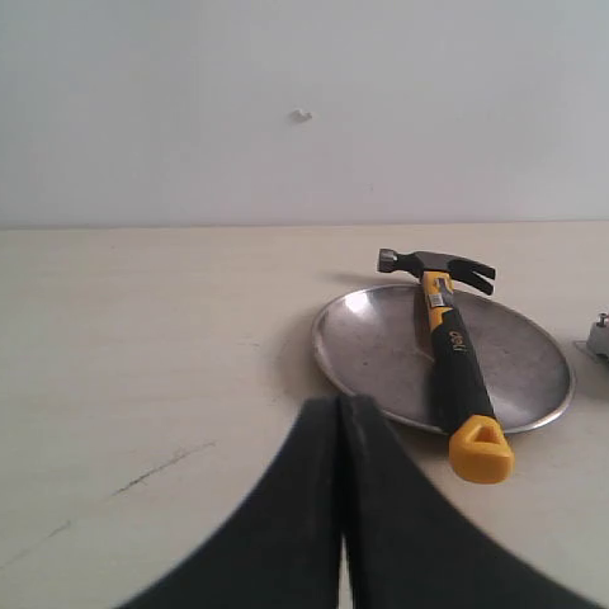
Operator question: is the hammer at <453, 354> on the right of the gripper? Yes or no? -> Yes
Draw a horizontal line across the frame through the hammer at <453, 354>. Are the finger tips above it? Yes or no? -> No
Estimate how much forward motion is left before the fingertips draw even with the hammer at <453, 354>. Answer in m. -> About 0.283 m
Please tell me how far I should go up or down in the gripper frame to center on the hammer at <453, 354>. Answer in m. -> Down by 0.130 m
